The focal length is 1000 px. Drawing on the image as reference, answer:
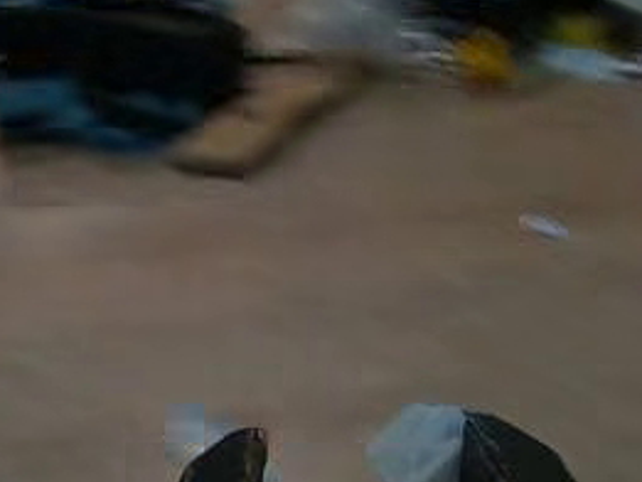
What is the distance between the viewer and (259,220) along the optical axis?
0.427m

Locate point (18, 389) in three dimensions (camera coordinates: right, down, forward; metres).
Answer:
(-0.102, 0.050, 0.329)

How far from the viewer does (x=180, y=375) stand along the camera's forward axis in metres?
0.328

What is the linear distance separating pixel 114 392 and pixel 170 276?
0.251 ft

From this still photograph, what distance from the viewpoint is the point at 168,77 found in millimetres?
501

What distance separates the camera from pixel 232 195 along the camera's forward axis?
454mm

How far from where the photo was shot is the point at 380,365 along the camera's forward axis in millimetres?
324

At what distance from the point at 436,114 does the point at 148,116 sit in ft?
0.477

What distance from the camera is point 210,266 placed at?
395 millimetres

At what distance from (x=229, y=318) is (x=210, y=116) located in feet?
0.548

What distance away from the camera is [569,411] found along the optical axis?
294 millimetres

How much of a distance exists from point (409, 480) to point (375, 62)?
1.464 ft

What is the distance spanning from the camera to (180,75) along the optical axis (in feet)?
1.636

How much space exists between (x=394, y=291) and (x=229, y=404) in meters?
0.083

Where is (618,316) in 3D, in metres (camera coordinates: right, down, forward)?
(0.099, 0.025, 0.337)

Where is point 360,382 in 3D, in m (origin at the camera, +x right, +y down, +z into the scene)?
(0.012, 0.045, 0.317)

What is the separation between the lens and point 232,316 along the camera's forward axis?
0.359m
